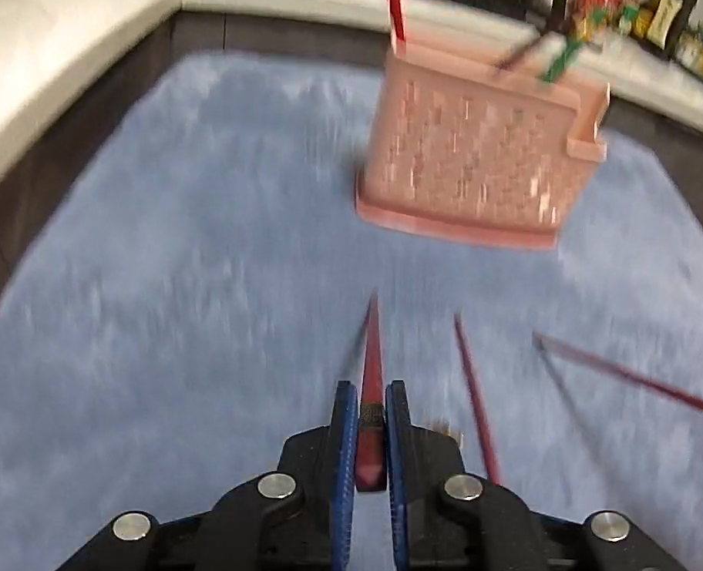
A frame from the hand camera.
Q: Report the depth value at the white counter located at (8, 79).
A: 351 mm.
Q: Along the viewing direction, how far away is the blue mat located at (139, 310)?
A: 293 mm.
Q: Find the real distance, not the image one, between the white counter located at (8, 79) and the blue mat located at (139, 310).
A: 308 mm.
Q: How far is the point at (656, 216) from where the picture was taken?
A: 482 mm.
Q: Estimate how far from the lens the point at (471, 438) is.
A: 274 mm.
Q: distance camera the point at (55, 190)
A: 435 mm.
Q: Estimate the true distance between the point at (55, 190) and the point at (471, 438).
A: 469 mm.
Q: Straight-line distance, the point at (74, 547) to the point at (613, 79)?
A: 953 mm.
